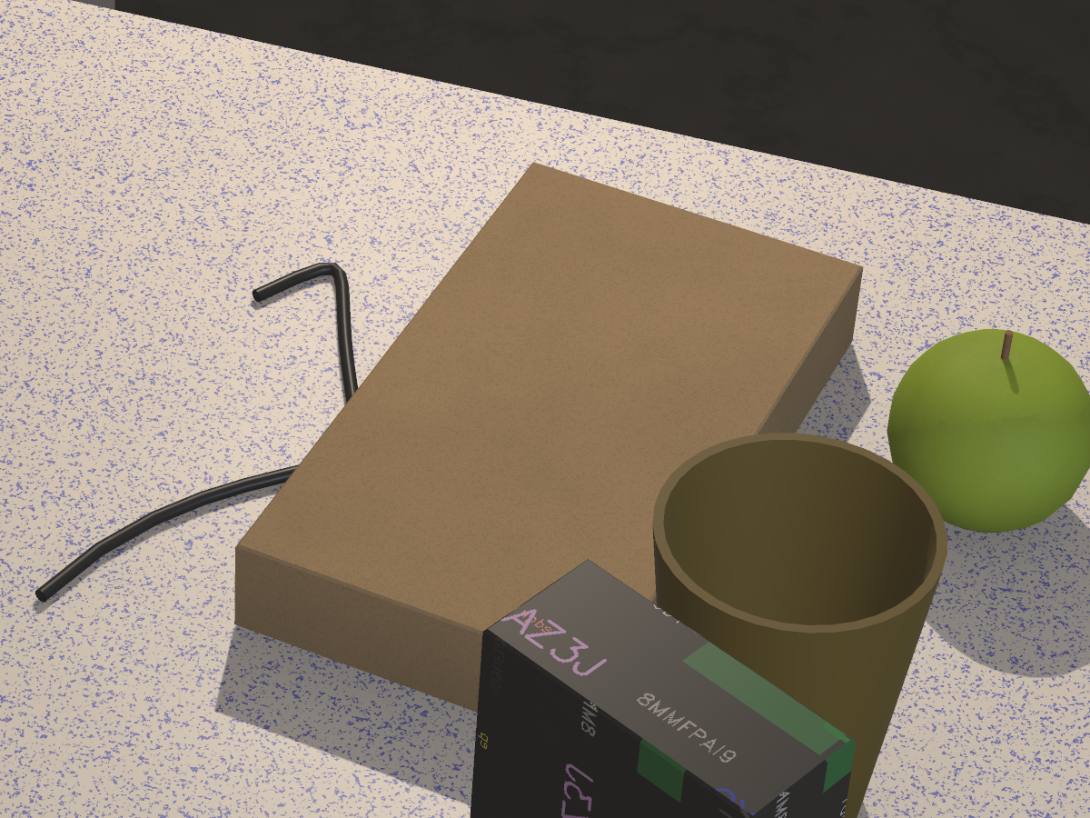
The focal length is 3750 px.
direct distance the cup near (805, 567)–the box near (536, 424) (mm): 122
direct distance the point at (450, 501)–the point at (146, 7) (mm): 1385
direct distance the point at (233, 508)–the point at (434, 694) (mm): 104
